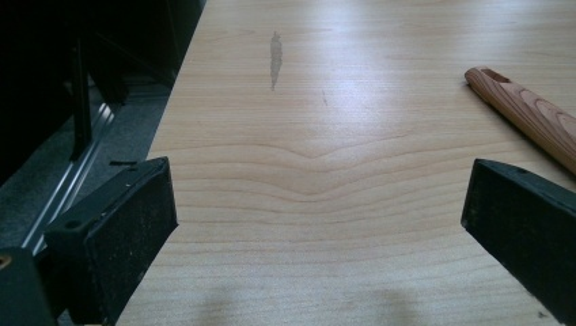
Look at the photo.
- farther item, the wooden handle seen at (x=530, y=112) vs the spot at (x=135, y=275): wooden handle seen at (x=530, y=112)
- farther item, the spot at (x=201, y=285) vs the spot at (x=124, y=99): spot at (x=124, y=99)
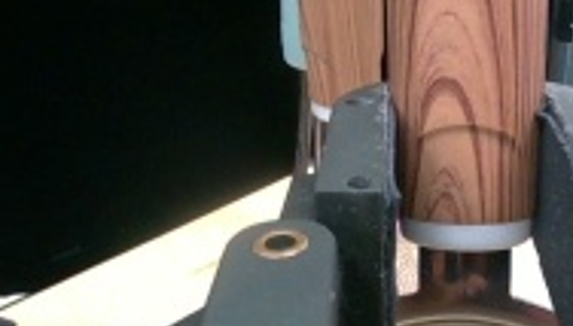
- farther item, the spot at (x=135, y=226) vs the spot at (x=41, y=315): spot at (x=135, y=226)
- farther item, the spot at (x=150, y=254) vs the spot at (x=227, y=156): spot at (x=227, y=156)
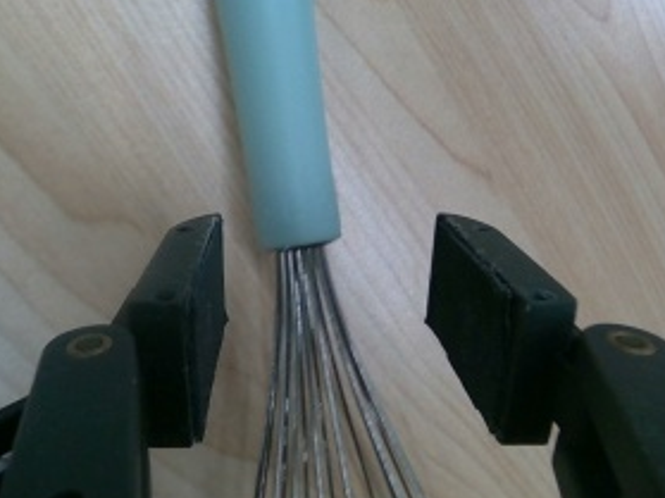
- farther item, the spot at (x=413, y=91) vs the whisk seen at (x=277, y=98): spot at (x=413, y=91)
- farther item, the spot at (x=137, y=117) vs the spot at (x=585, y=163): spot at (x=585, y=163)
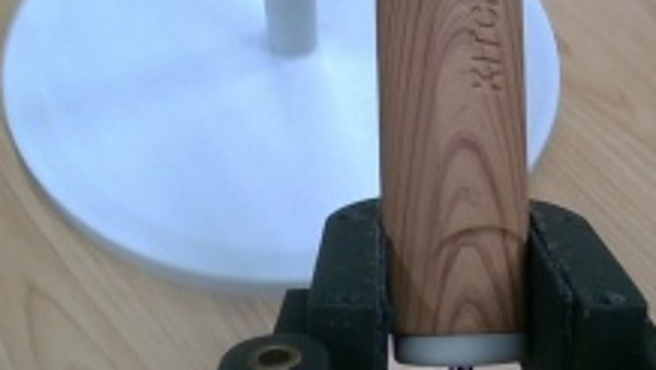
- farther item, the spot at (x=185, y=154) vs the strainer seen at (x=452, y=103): spot at (x=185, y=154)
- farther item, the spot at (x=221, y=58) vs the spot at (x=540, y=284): spot at (x=221, y=58)
